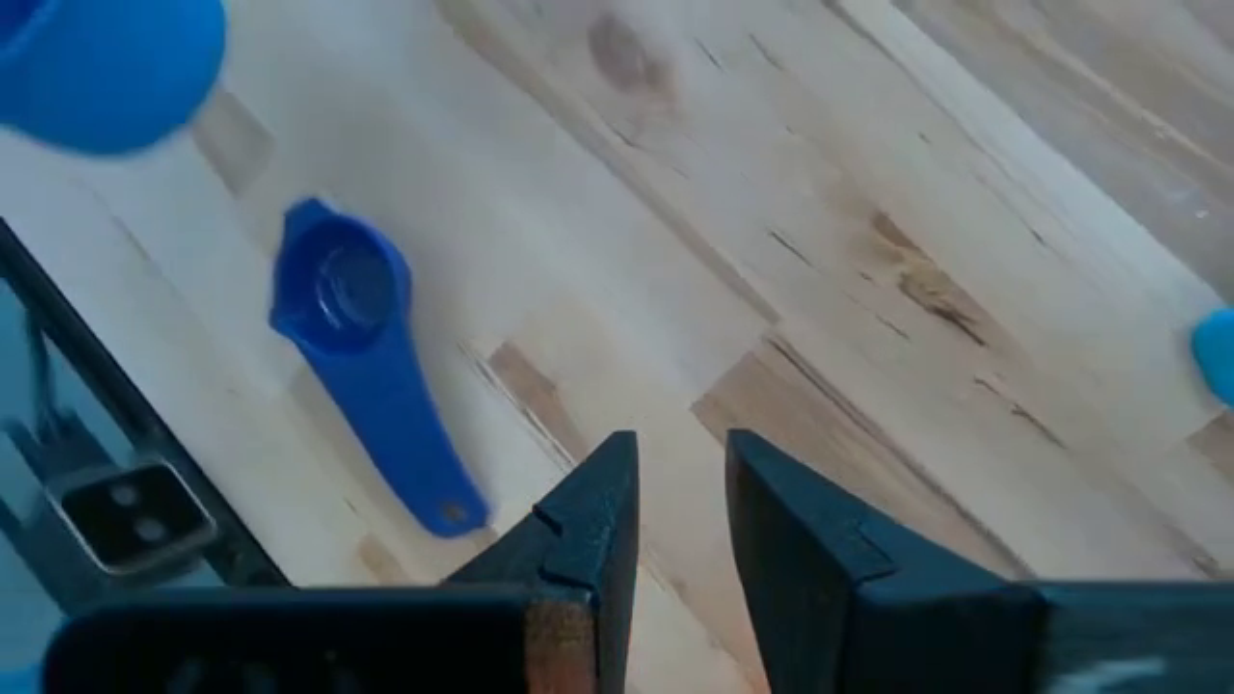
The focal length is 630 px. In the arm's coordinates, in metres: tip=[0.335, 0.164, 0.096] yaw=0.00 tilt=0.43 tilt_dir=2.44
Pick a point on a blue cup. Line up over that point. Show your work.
Blue cup: at (108, 60)
Spot straight below the gripper: (766, 380)
Gap right in the image ≈ -0.154 m
Gap up in the image ≈ 0.088 m
Image right, in the arm's axes = (cos(yaw), sin(yaw)) = (cos(0.00), sin(0.00)) = (1.000, 0.000)
Image up, in the arm's axes = (-sin(yaw), cos(yaw)) = (0.000, 1.000)
Move = gap right * image right + gap up * image up = -0.154 * (1.000, 0.000) + 0.088 * (0.000, 1.000) = (-0.154, 0.088) m
Goal = tip + move = (0.335, 0.164) + (-0.154, 0.088) = (0.181, 0.252) m
Distance to move = sqrt((-0.154)^2 + 0.088^2) = 0.177 m
Lined up to begin with (within 0.02 m)? 0.177 >= 0.02, so no
